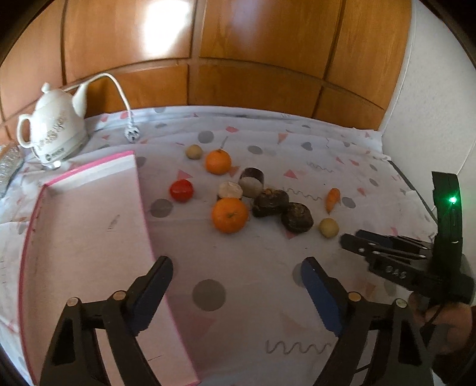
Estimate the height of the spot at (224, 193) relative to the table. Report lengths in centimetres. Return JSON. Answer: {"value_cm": 1.8}
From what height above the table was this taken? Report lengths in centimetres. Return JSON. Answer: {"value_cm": 16.9}
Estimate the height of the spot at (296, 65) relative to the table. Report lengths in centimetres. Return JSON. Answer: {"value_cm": 18.6}
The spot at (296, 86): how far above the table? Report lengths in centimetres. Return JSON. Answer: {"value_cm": 12.2}
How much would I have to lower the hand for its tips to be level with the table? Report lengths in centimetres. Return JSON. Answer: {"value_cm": 5.1}
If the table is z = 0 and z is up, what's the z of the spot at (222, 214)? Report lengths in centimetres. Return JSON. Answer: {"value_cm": 2.7}
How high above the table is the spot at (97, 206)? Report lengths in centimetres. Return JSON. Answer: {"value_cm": 0.0}
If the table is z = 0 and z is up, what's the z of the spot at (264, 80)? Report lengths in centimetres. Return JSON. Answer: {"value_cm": 11.7}
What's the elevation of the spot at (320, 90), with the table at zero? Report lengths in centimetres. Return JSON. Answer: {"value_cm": 13.5}
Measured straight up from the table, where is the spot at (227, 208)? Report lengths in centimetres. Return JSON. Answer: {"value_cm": 3.1}
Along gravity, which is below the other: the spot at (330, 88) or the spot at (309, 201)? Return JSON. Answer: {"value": "spot at (309, 201)"}
